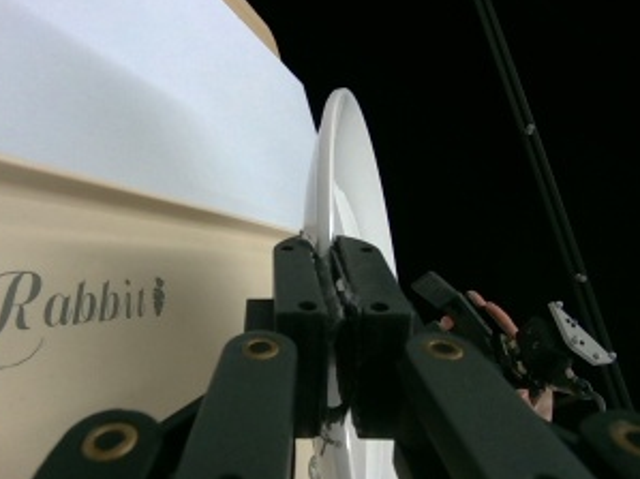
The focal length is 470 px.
The straight-line distance between the tray at column 43, row 234 and the plate at column 345, row 180 is 134 mm.
The depth offset of the plate at column 345, row 180 relative to the surface at column 61, row 326 is 64 mm.
The nearer to the camera, of the surface at column 452, row 475 and the tray at column 43, row 234, is the surface at column 452, row 475.
The surface at column 120, row 114 lies at roughly 242 mm from the camera.
The surface at column 574, row 283 sits 1255 mm from the camera.
